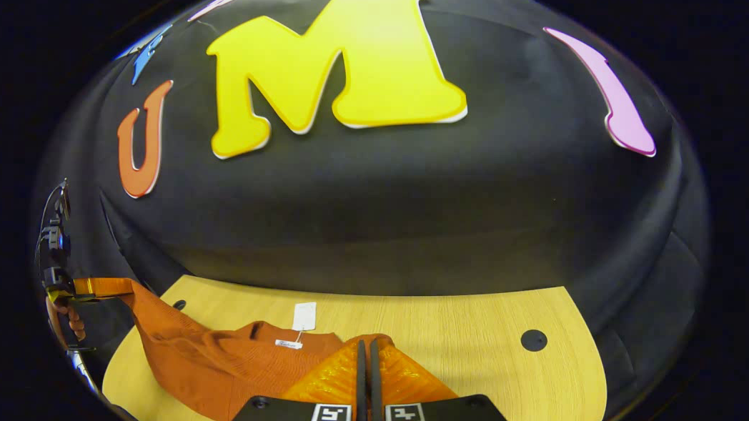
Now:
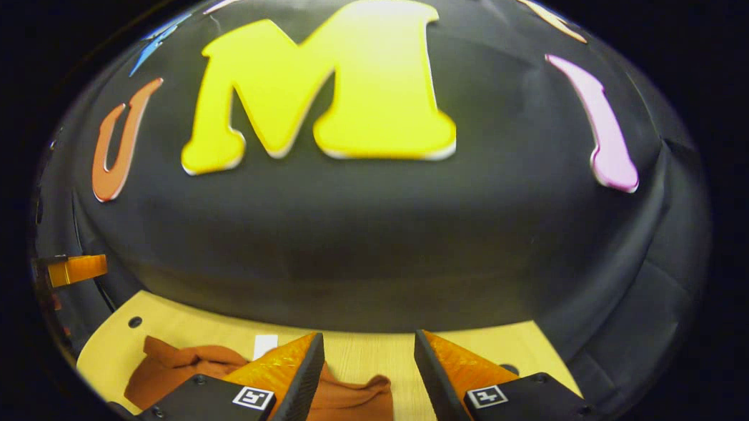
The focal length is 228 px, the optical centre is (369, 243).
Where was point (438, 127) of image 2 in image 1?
[448, 95]
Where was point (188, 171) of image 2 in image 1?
[219, 156]
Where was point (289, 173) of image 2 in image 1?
[314, 147]
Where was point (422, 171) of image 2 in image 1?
[440, 135]
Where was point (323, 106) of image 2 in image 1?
[337, 86]
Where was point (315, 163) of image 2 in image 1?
[338, 135]
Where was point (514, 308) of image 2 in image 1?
[545, 272]
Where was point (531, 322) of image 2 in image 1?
[562, 288]
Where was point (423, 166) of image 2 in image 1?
[440, 131]
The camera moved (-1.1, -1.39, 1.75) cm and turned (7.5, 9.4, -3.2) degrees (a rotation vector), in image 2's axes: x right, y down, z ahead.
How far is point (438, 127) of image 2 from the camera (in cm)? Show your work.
In image 1: (448, 95)
Lens distortion: too large to triangulate
Depth by eye ≈ 20.0 cm
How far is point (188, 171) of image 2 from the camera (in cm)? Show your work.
In image 1: (219, 156)
Lens distortion: too large to triangulate
Depth by eye ≈ 23.1 cm
